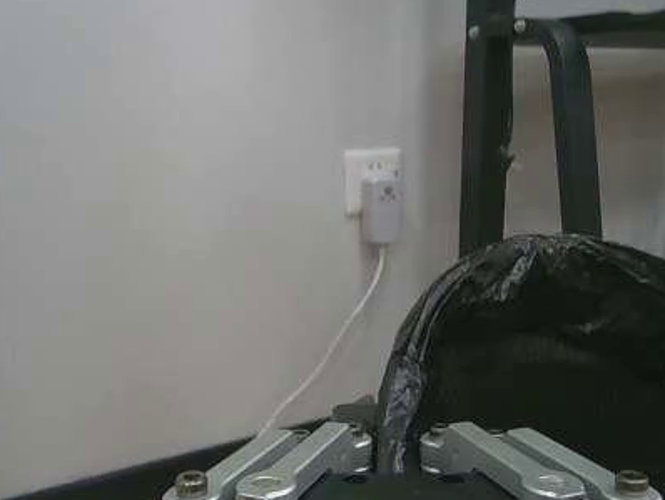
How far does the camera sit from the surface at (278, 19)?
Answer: 781 millimeters.
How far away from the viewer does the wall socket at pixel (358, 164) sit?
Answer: 862 millimeters.
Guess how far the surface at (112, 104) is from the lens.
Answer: 725 millimeters.
